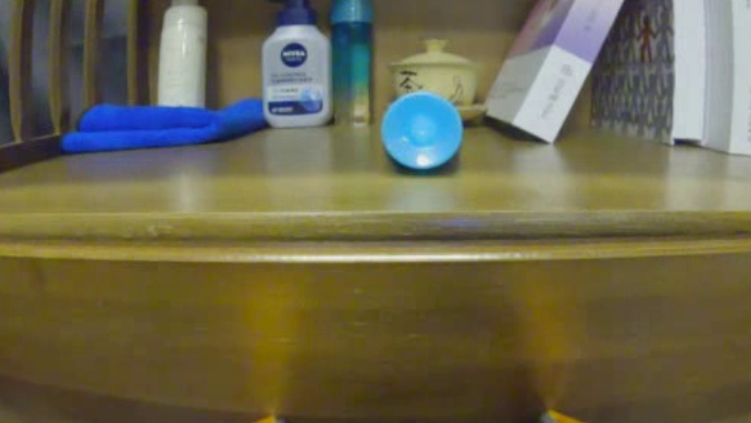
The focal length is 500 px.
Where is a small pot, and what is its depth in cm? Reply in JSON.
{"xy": [441, 74], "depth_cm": 37.1}
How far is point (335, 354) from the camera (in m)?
0.131
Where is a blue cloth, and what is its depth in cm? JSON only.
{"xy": [114, 128], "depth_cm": 31.4}
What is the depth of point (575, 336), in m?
0.132
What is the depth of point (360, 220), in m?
0.129
